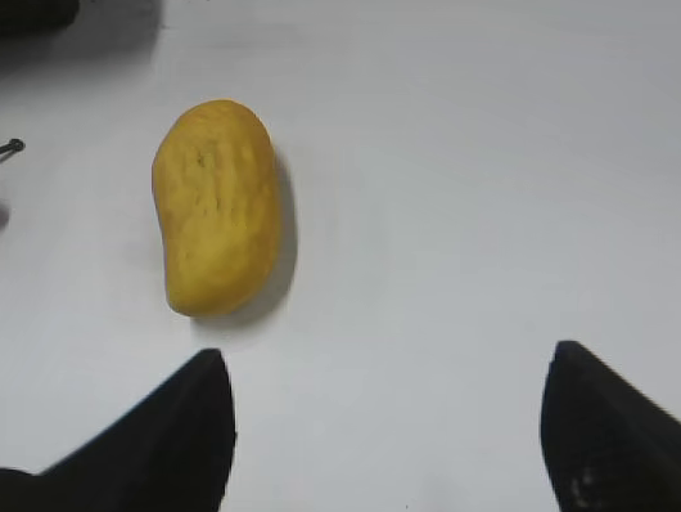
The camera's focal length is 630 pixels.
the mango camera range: 0.305 m
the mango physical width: 0.058 m
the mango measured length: 0.108 m
